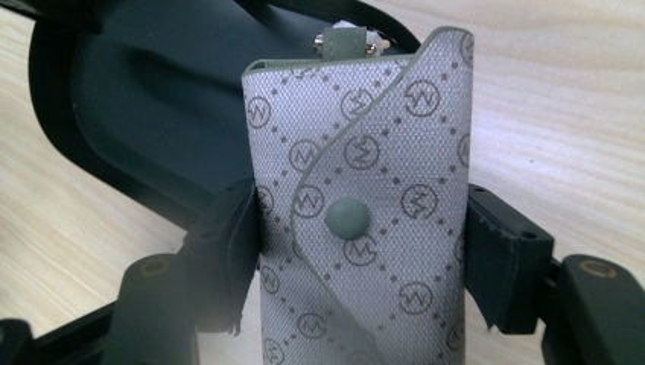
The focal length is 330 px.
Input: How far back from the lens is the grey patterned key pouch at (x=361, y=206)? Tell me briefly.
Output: About 77 millimeters from the camera.
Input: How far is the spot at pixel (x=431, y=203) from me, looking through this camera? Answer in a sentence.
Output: The camera is 76 millimeters from the spot at pixel (x=431, y=203).
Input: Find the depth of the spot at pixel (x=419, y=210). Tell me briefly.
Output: Approximately 76 millimeters.
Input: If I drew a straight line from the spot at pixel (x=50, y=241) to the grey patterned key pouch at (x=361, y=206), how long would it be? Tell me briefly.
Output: Somewhere around 303 millimeters.
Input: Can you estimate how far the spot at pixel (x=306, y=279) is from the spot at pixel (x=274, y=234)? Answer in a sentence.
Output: I get 14 millimeters.
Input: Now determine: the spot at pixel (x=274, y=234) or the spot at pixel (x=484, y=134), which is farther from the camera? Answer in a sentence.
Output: That would be the spot at pixel (x=484, y=134).
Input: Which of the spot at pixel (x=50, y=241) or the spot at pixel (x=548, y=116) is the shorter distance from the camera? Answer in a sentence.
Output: I'd say the spot at pixel (x=548, y=116).
